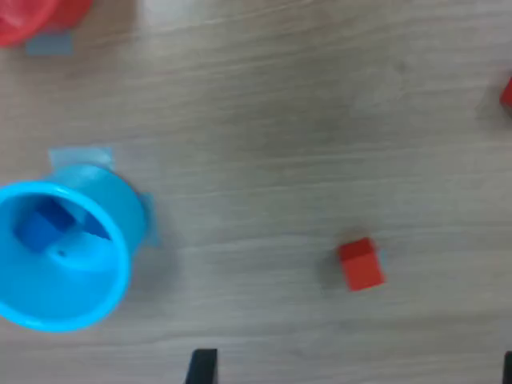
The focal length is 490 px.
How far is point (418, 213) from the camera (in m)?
0.354
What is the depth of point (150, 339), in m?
0.396
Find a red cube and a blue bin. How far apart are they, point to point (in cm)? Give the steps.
Red cube: at (360, 260), depth ~ 33.8 cm
Blue bin: at (61, 286), depth ~ 34.8 cm
Difference across the image ~ 21.0 cm
Depth difference = 34.8 - 33.8 = 1.0 cm
Straight-line distance = sqrt(difference across the image**2 + depth difference**2) = sqrt(21.0**2 + 1.0**2) = 21.0 cm
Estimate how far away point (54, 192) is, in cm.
28.0
